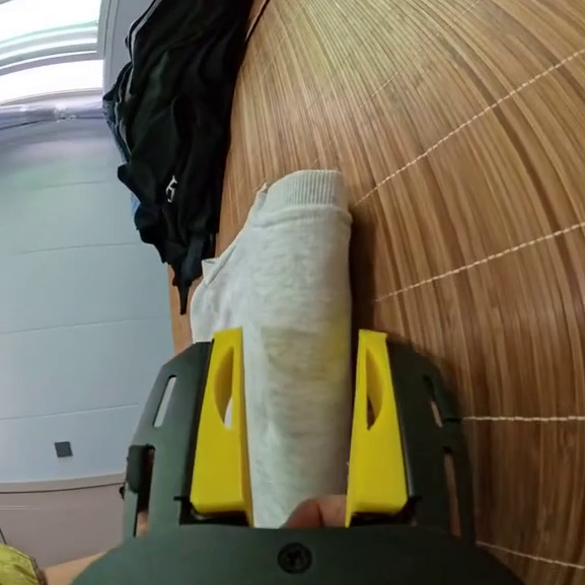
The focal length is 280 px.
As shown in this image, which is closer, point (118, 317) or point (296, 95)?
point (296, 95)

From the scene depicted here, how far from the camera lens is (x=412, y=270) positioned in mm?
157

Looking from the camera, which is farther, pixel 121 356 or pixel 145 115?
pixel 121 356

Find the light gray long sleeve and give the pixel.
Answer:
(291, 306)

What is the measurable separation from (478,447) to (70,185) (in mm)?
2813

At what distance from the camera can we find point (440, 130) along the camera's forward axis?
0.137 m

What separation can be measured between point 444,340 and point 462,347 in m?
0.012

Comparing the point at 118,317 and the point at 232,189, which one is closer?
the point at 232,189

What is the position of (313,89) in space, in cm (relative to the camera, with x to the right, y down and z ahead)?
(2.0, -21.6, 26.1)

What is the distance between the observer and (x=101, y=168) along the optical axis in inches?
80.10

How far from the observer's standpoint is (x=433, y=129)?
0.465ft

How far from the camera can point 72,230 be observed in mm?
1803

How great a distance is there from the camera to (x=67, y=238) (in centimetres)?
176.7

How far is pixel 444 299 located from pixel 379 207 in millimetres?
79

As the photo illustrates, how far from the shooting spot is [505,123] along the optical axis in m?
0.102

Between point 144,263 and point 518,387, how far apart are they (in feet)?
7.483

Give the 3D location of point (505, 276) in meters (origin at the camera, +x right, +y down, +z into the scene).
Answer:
(0.097, -0.011, 0.108)

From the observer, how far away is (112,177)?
2048 millimetres
